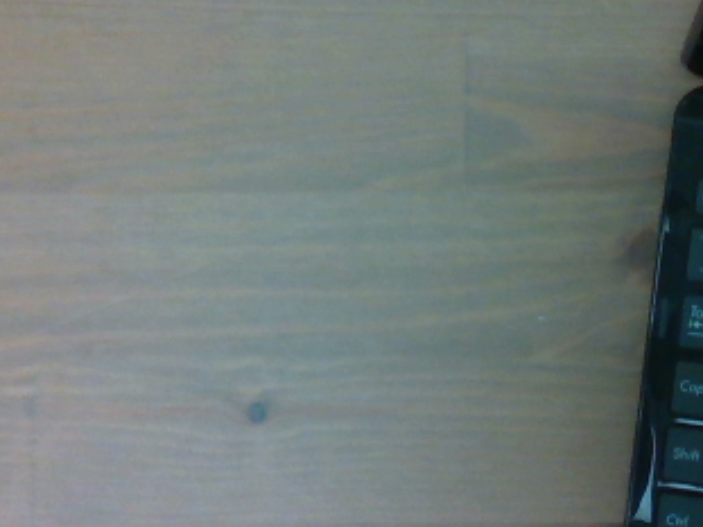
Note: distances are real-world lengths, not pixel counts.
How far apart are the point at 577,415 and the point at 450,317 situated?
4.5cm

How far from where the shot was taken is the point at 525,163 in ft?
1.275

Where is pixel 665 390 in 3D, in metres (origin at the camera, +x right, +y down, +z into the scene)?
(0.081, 0.033, 0.350)

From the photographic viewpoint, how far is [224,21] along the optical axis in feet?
1.322

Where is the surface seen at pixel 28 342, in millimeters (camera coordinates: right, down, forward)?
(-92, 22, 402)

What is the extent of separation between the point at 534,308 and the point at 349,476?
7.0 centimetres

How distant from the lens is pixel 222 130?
400 mm

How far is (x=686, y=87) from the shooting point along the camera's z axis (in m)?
0.385

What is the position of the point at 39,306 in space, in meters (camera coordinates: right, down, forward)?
(-0.089, 0.012, 0.403)

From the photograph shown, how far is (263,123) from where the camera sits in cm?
39.9

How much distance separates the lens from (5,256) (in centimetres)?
40.5

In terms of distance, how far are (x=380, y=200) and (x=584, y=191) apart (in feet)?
0.191

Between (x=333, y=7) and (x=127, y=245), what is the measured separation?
0.299 feet

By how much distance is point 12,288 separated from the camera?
1.326 feet

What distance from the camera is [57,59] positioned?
0.408 meters

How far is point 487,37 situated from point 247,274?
0.319 feet

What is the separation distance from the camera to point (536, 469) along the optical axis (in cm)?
38.2

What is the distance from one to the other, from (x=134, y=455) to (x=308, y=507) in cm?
5.2
